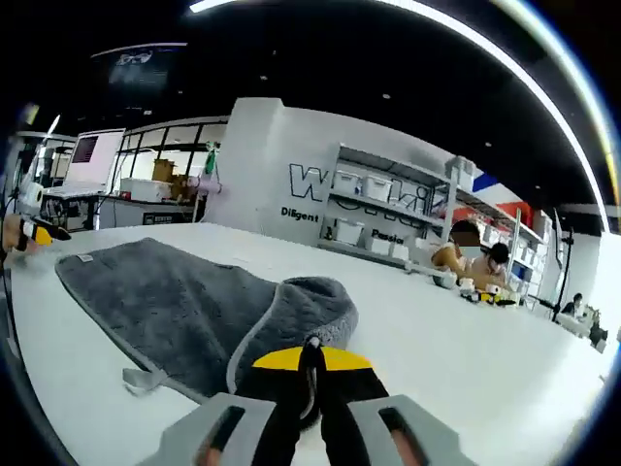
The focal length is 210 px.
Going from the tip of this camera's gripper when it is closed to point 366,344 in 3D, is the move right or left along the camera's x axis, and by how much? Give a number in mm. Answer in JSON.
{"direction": "right", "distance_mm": 70}

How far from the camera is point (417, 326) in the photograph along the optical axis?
36.7cm

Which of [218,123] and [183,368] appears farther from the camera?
[218,123]

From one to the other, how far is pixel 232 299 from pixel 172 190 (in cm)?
273.8

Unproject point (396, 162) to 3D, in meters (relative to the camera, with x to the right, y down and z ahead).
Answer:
(0.986, -1.032, 2.094)

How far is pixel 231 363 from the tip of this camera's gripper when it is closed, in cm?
10.1

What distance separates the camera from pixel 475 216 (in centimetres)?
248.4

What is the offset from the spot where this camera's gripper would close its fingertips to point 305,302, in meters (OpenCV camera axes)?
(-0.022, 0.029, 0.200)

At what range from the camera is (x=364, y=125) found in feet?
8.242

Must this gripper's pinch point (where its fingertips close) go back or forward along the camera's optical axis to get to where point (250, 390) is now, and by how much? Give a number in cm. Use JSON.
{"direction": "back", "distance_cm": 6.4}

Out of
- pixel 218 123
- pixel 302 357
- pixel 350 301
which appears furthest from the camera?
pixel 218 123

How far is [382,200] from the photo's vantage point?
2027 millimetres

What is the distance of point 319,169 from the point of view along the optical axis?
2647 mm

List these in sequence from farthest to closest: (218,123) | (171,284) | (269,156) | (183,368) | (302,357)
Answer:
1. (218,123)
2. (269,156)
3. (171,284)
4. (183,368)
5. (302,357)

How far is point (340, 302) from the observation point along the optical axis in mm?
360

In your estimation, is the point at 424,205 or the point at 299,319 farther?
the point at 424,205

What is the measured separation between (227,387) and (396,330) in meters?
0.308

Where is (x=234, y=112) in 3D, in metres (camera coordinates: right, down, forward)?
(-1.145, -2.050, 2.360)

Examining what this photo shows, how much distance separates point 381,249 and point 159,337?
230.0 cm

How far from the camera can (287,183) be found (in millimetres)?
2689

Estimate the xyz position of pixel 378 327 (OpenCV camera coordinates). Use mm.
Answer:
(121, 138, 339)

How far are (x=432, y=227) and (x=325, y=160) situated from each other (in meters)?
1.793

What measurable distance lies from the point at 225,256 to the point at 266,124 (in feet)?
8.505

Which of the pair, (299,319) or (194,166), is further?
(194,166)

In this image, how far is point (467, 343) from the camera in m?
0.304

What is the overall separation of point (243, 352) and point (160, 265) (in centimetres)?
28.3

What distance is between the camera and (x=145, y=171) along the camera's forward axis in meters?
3.254
